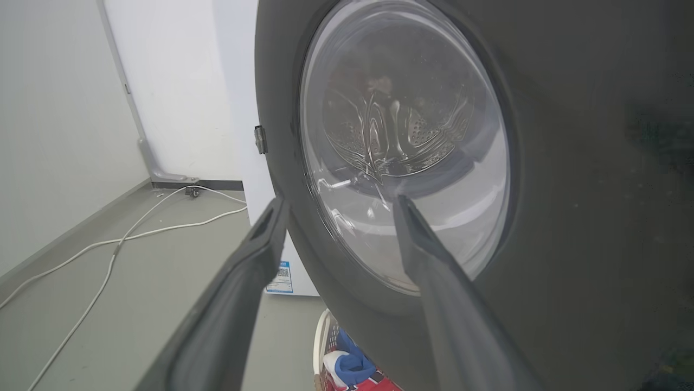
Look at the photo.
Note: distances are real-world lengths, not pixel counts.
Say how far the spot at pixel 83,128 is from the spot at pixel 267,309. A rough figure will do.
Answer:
0.91 m
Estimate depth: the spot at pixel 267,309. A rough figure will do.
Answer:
0.68 m
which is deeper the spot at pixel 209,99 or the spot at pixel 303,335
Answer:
The spot at pixel 209,99
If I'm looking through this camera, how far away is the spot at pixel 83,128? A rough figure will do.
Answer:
0.89 m
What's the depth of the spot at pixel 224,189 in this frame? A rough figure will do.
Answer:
1.24 m
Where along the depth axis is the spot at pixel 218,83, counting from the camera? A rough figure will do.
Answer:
0.99 m
